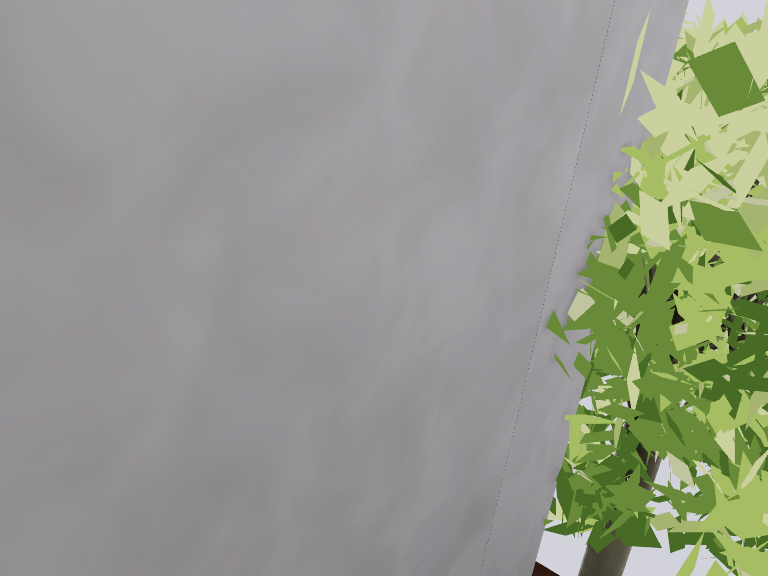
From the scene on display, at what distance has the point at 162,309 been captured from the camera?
1.02 m

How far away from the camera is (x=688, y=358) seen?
2948mm

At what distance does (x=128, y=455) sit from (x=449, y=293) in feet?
2.86

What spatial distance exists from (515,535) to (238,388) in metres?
2.05

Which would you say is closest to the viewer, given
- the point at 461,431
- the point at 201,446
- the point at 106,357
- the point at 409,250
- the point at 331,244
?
the point at 106,357

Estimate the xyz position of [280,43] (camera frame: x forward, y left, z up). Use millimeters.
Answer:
(1022, 148, 349)

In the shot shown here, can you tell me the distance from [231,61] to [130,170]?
20.5 centimetres

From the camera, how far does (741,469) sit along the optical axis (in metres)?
2.38

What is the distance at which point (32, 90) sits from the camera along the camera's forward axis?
2.521 ft

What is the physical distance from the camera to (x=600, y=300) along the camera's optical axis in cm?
247.2

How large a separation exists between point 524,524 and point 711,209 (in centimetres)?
148.1

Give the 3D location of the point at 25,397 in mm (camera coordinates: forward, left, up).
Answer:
(890, 446, -136)

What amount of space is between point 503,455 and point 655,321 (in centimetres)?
107.8

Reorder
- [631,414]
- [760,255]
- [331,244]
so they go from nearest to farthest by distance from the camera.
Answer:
[331,244], [760,255], [631,414]

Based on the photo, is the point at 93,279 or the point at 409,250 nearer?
the point at 93,279

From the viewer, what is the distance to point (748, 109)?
2.19m

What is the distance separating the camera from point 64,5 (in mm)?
764

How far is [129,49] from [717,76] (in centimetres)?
165.0

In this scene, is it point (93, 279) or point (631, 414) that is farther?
point (631, 414)

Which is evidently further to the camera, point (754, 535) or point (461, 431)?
point (754, 535)

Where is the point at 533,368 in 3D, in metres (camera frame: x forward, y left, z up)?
(2.378, -0.497, -0.268)

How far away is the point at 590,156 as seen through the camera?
2.13 m

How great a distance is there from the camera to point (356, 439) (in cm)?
159.2
